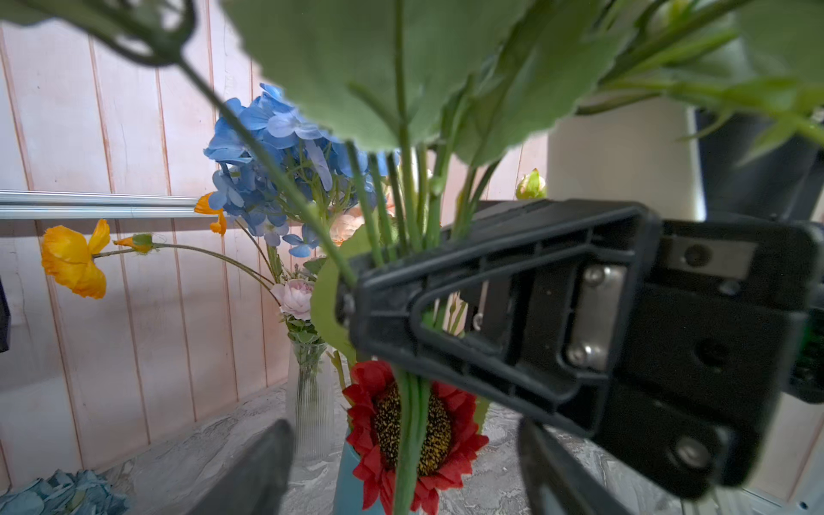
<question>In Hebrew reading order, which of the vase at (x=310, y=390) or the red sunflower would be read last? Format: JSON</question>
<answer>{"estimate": "the vase"}</answer>
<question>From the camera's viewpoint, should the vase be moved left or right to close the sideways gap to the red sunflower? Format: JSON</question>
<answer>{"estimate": "right"}</answer>
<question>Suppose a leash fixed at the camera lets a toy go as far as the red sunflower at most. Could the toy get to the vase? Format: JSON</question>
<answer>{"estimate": "no"}</answer>
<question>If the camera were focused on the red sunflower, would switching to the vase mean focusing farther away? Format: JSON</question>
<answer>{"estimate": "yes"}</answer>
